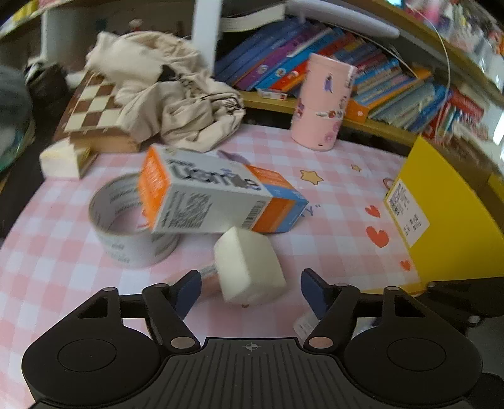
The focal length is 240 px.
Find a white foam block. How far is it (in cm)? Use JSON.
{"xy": [248, 267], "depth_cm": 15.8}
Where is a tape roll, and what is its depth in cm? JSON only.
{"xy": [125, 226], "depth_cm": 21.0}
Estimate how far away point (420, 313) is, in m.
0.067
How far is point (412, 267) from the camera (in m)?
0.229
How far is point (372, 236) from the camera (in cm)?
25.6
